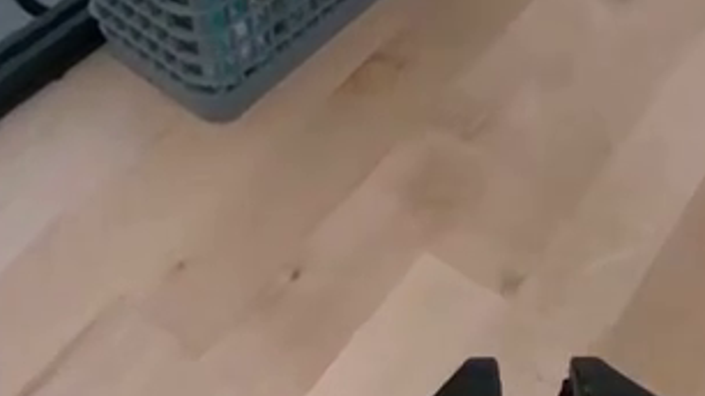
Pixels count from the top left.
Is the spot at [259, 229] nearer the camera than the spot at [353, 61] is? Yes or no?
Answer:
Yes.
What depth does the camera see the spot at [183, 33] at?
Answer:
About 35.5cm.
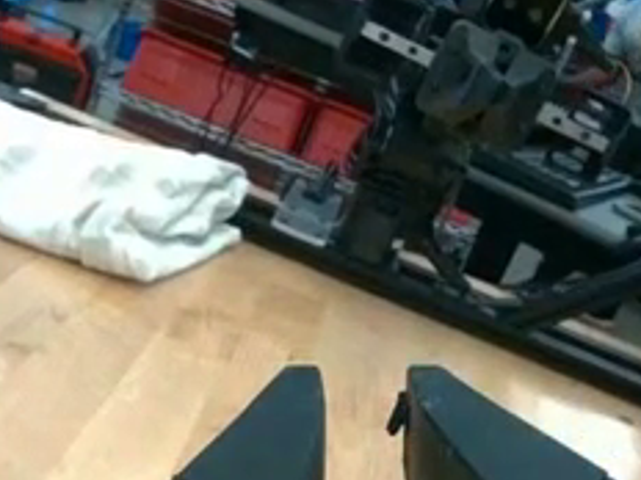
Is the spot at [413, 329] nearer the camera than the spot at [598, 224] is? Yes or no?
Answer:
Yes.
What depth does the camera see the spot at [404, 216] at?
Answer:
About 76.7cm.
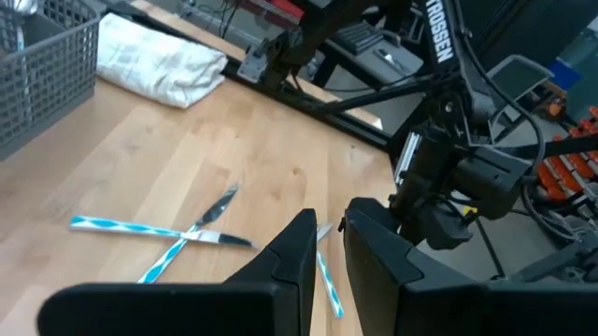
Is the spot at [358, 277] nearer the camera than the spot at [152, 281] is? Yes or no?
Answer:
Yes.
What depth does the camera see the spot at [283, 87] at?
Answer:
About 75.0cm.
